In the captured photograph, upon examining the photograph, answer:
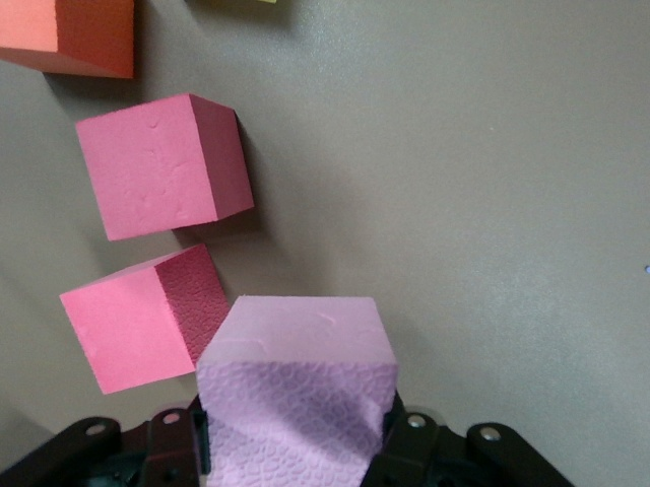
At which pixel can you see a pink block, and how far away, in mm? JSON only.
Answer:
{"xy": [297, 391], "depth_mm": 118}

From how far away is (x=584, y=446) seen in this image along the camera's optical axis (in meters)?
0.25

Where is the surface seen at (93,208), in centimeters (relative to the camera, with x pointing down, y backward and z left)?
(-2.6, -25.8, 15.5)

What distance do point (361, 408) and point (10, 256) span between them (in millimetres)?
282

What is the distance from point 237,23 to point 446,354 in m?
0.23

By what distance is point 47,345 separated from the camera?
28.5 cm

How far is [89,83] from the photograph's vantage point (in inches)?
9.49

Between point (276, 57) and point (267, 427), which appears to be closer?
point (267, 427)

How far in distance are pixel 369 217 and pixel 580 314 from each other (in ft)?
0.46

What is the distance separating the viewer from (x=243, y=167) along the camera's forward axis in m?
0.23

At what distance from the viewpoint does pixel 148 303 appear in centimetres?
20.2

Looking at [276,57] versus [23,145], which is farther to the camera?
[23,145]

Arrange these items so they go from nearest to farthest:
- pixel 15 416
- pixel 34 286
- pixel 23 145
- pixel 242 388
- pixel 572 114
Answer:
pixel 242 388 < pixel 572 114 < pixel 23 145 < pixel 34 286 < pixel 15 416

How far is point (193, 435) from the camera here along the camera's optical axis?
0.347 ft

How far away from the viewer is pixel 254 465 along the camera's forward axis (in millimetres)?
124

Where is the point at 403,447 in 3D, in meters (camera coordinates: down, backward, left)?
(0.051, -0.099, -0.019)

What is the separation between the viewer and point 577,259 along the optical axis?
0.747 feet

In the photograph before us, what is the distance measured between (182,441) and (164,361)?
0.389 ft
